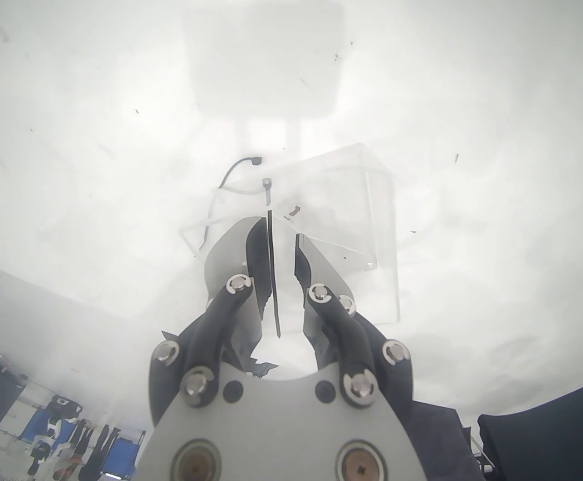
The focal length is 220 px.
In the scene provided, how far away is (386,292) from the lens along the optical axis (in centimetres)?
16.8

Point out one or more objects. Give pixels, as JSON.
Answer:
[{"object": "small clear plastic box", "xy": [355, 205]}]

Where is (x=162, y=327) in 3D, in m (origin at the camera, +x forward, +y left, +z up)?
(0.236, 0.134, -0.096)

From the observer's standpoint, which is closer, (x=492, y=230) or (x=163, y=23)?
(x=163, y=23)

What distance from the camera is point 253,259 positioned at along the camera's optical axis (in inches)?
4.23

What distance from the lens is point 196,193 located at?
134mm

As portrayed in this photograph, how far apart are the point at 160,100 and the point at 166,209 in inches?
2.54

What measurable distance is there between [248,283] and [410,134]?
10.4cm

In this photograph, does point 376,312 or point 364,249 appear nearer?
point 364,249

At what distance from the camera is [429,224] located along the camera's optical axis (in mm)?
130

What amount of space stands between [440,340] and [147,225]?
10.75 inches

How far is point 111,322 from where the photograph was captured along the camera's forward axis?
0.243m

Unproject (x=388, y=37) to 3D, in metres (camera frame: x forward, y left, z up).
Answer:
(0.083, -0.043, 0.082)

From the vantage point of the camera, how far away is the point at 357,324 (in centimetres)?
7.8

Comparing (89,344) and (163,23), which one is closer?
(163,23)

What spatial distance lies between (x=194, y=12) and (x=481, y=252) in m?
0.204

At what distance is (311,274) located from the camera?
0.340 feet

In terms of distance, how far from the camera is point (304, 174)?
12.0 cm
